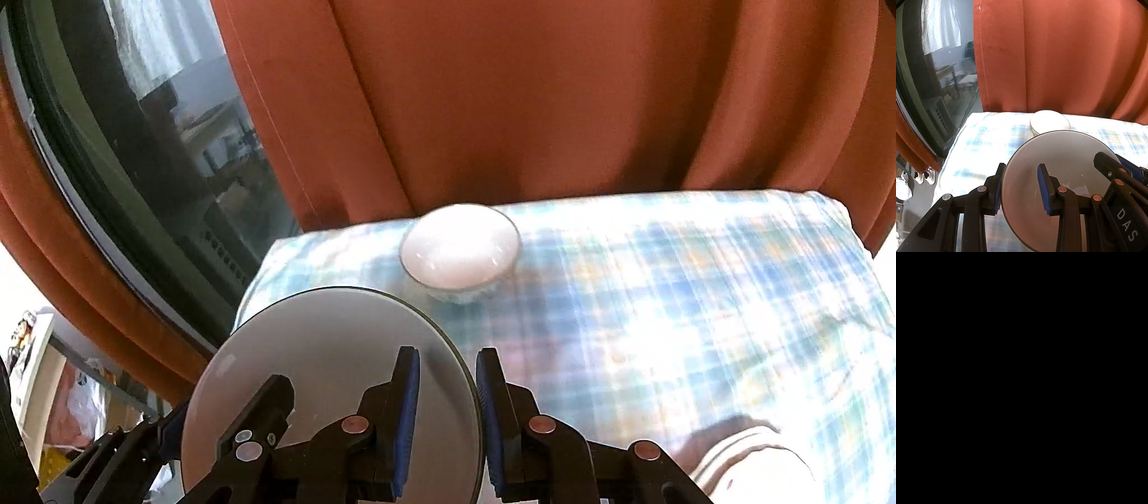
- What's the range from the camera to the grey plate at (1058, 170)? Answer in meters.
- Roughly 0.136 metres.
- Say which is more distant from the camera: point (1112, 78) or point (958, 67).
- The more distant is point (958, 67).
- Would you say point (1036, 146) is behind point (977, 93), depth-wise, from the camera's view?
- No
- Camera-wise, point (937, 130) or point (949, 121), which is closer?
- Should be point (937, 130).
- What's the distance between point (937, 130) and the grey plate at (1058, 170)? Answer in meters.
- Estimated: 1.336 metres.
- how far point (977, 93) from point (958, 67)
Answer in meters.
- Estimated: 0.639 metres.
